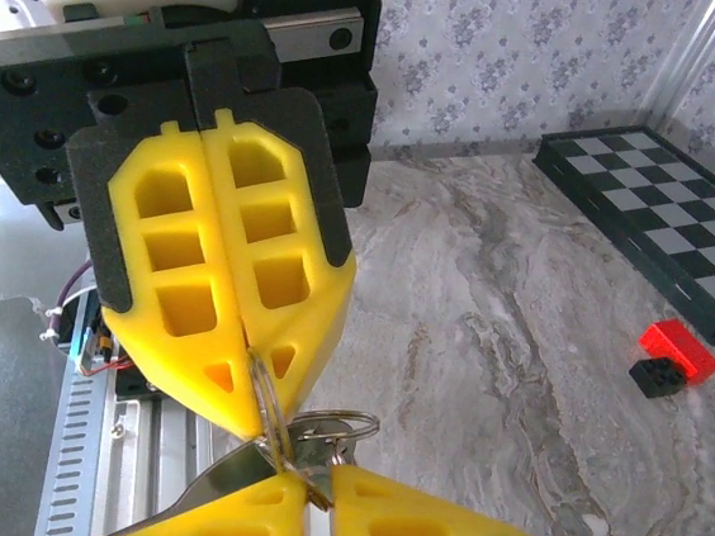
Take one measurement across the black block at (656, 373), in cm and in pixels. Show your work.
Physical size ≈ 3.4 cm
Opposite edges: (655, 359), (660, 396)
Size in the image = sqrt((660 - 655)^2 + (396 - 359)^2) = 37 px
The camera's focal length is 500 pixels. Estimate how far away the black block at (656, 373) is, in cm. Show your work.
Distance = focal length * physical size / size in the image = 500 * 3.4 / 37 = 45.9 cm
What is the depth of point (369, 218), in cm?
62.6
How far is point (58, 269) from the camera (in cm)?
54.2
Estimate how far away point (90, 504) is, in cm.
37.7
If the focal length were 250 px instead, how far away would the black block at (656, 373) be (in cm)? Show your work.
Distance = focal length * physical size / size in the image = 250 * 3.4 / 37 = 23.0 cm
